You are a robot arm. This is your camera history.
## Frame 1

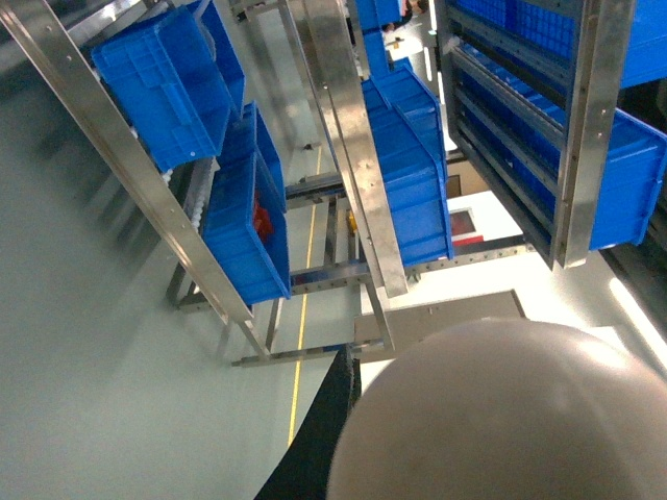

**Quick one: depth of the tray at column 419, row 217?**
Depth: 116.6 centimeters.

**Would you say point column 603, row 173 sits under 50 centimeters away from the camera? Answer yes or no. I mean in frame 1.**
No.

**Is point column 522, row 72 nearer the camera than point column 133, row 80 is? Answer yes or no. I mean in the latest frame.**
No.

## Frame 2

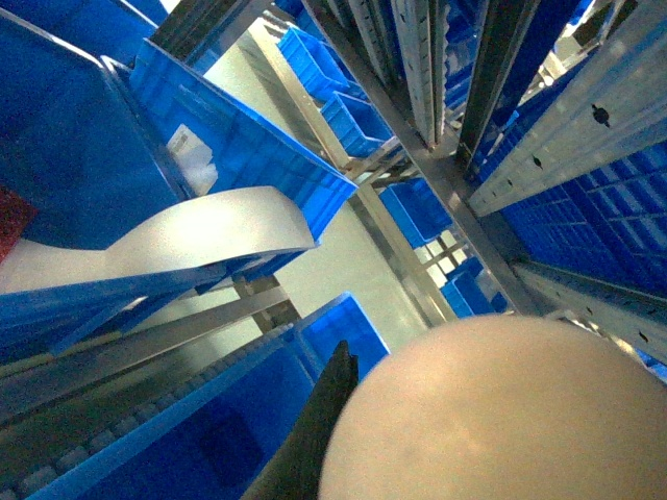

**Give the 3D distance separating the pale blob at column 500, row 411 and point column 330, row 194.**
Around 72.0 centimeters, point to point.

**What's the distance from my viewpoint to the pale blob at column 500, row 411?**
It's roughly 6.7 centimeters from the lens.

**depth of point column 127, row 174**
About 55.4 centimeters.

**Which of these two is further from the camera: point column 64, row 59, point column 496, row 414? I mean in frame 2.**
Point column 64, row 59 is deeper.

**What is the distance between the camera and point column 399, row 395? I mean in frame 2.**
The camera is 7.6 centimeters from point column 399, row 395.

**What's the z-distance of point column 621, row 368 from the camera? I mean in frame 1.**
I'd say 7.0 centimeters.

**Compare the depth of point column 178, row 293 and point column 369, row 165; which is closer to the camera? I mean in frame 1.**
The nearer one is point column 369, row 165.

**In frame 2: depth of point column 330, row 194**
Somewhere near 77.0 centimeters.

